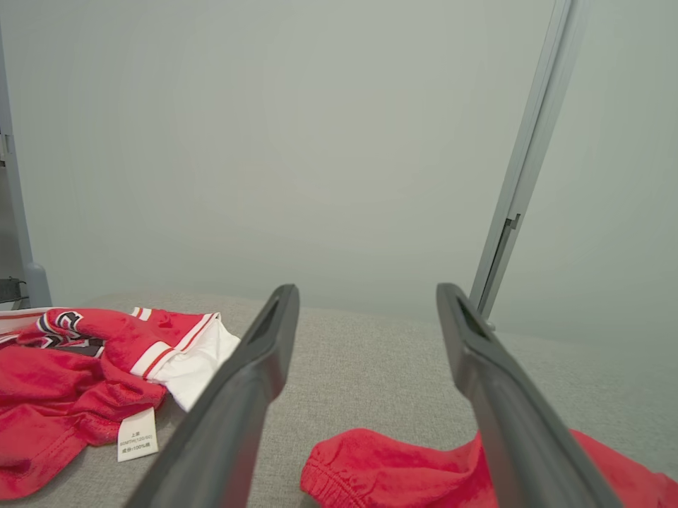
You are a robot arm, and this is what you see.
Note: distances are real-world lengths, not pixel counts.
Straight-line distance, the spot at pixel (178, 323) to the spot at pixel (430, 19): 0.621 metres.
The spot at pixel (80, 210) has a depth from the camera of 0.747 metres.
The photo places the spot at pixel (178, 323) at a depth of 0.405 metres.
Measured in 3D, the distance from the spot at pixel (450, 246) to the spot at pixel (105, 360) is 0.621 metres.
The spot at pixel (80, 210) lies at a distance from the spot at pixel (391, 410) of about 0.753 metres.
